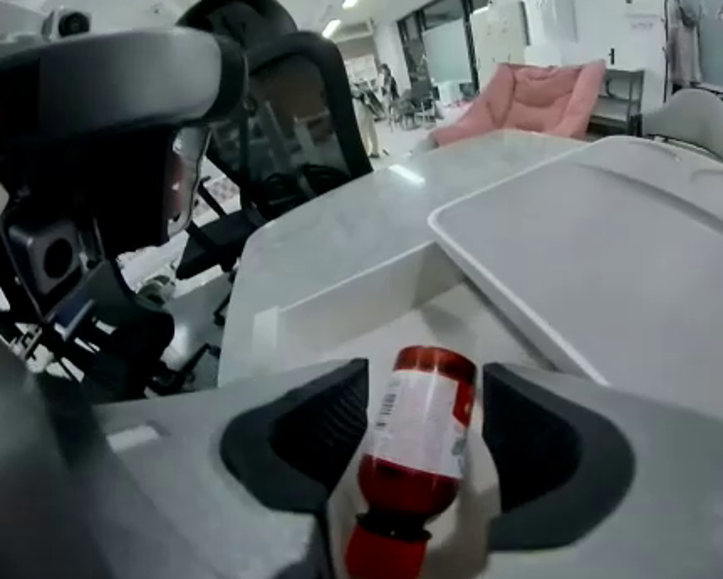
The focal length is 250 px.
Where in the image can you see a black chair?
(297, 101)

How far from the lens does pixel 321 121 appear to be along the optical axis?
0.454 metres

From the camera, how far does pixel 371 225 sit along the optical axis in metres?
0.342

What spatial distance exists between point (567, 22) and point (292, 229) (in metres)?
3.453

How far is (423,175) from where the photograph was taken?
1.329 feet

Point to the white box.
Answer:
(331,294)

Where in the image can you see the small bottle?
(411, 447)

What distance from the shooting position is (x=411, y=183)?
1.299ft

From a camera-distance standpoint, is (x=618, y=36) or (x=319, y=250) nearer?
(x=319, y=250)

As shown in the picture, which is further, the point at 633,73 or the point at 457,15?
the point at 457,15

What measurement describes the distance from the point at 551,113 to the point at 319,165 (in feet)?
3.663

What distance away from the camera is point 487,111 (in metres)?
0.983

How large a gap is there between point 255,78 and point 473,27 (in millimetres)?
3688

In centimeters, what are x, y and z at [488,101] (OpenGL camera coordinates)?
(63.6, 98.0, -96.7)

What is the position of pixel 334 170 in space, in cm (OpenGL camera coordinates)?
(-7.6, 29.0, -58.6)

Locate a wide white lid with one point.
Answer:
[633, 302]

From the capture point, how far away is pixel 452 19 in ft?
8.416

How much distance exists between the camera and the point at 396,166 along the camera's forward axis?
1.542 ft

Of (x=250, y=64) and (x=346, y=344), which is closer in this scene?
(x=346, y=344)

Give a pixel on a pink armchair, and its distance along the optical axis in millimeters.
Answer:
(524, 101), 871 millimeters

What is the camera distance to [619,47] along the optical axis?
0.884 m

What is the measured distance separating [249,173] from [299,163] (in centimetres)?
18.4
